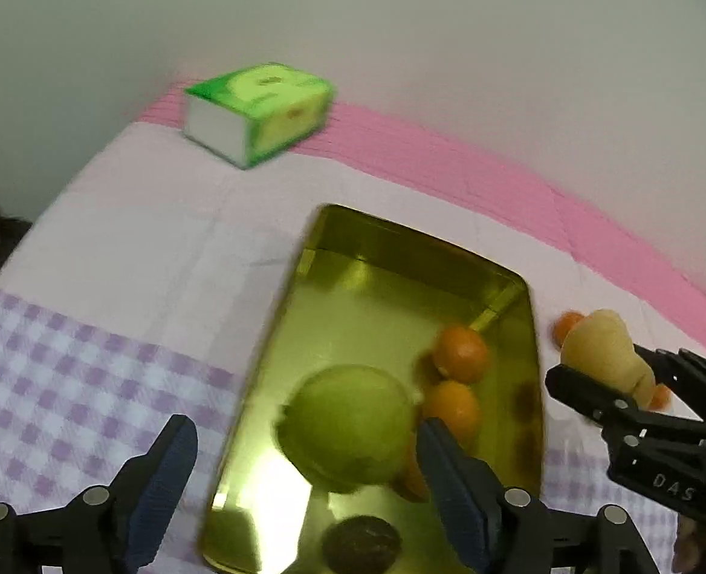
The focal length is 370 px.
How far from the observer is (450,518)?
0.264 ft

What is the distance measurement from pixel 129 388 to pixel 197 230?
0.136 metres

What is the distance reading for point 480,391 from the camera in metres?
0.255

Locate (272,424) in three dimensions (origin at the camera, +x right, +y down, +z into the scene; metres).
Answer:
(-0.045, 0.080, 0.201)

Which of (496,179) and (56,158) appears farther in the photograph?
(56,158)

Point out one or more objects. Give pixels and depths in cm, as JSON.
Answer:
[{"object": "pear", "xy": [603, 349], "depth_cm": 15.8}, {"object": "green tissue pack", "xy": [259, 110], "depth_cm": 29.5}, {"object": "green fruit", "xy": [346, 427], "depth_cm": 15.4}, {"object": "gold tray", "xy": [527, 339], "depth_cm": 24.6}]

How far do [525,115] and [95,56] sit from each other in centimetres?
62.6

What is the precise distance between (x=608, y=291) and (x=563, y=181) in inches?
7.15

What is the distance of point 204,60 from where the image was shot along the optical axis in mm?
411

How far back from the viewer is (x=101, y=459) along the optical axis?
0.512ft

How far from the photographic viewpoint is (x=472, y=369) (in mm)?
231

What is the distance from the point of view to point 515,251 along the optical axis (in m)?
0.370

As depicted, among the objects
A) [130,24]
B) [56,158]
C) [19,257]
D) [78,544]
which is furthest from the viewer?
[56,158]

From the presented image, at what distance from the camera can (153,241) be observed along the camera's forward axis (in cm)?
25.3

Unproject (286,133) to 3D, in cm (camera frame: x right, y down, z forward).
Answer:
(-6.2, -15.5, 34.5)

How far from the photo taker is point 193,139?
339 millimetres

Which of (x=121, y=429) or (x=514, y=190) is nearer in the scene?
(x=121, y=429)

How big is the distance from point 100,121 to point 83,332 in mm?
495
